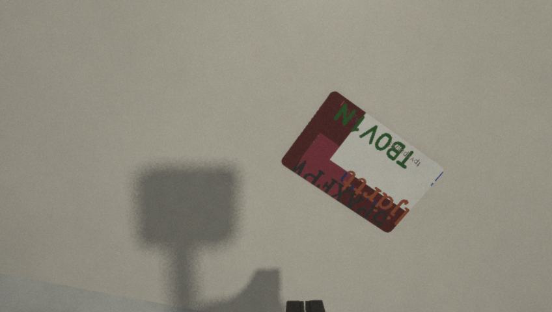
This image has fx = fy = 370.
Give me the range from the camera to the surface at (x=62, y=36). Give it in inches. 8.0 in.
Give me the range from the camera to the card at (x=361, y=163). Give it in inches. 8.9 in.
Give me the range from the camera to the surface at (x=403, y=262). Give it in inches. 9.7 in.
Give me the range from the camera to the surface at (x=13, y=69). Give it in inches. 8.3 in.
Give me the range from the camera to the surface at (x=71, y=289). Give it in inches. 10.1 in.
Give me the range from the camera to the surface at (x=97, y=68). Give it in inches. 8.2 in.
